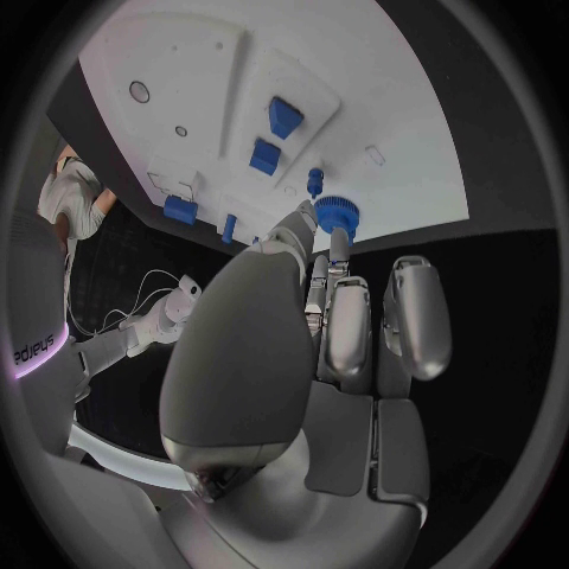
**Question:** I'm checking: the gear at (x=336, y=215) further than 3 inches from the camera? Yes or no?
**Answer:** Yes

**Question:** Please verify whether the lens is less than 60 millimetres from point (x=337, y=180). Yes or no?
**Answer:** No

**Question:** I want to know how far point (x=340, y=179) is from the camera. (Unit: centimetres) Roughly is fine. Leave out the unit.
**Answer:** 14

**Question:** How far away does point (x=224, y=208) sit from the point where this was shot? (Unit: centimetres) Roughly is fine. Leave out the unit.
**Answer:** 23

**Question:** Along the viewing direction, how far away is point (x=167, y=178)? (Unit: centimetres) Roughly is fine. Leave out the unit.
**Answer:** 15

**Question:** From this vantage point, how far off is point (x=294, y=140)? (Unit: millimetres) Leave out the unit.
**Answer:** 105

